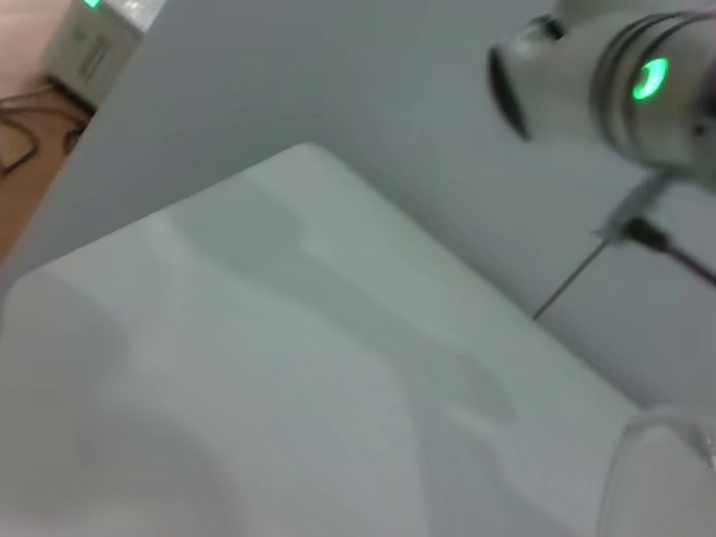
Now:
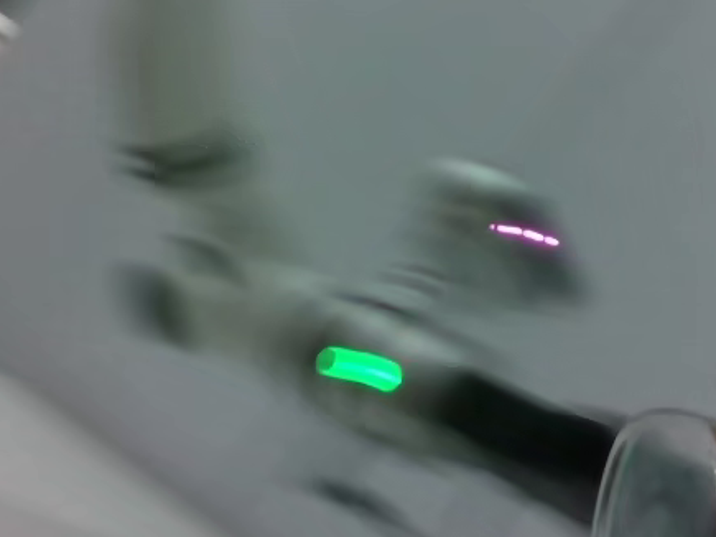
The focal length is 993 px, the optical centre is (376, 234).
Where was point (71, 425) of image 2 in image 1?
[372, 192]
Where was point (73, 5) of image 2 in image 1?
out of view
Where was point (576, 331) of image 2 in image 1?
out of view
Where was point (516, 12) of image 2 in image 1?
out of view
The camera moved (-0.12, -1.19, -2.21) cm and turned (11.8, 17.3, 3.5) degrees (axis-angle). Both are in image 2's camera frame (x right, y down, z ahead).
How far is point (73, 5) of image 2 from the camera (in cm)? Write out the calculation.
Same point in image 1: out of view, so can't triangulate
Depth by eye ≈ 68.8 cm
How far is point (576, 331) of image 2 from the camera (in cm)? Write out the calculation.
Same point in image 1: out of view, so can't triangulate
Depth by eye ≈ 73.6 cm
